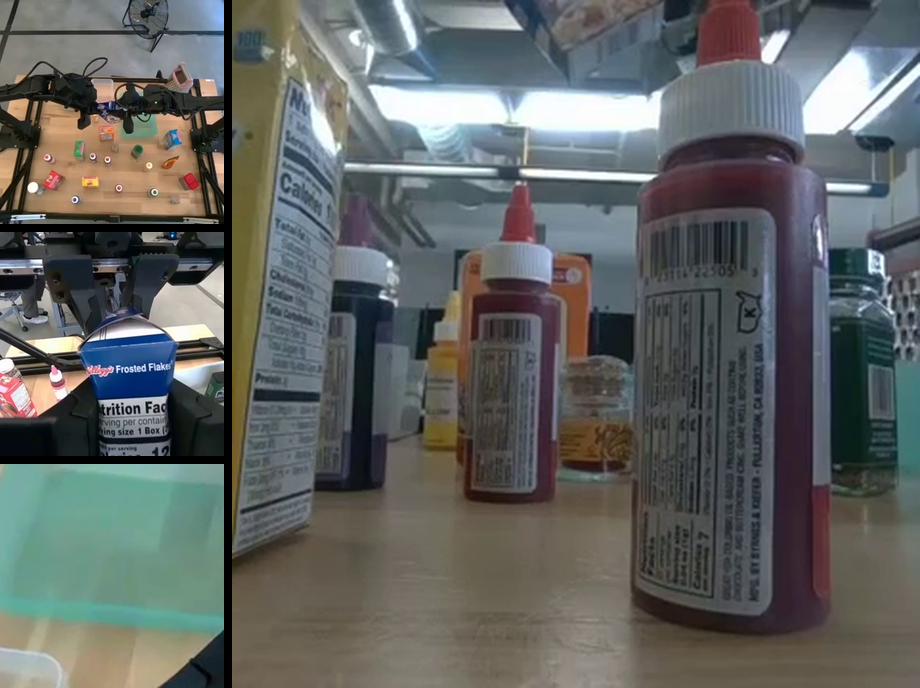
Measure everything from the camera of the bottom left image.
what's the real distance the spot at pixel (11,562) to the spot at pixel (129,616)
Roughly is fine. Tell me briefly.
It comes to 131 mm.
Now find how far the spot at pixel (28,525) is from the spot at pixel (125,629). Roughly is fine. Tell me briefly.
About 151 mm apart.
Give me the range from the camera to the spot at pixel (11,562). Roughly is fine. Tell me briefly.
The camera is 508 mm from the spot at pixel (11,562).
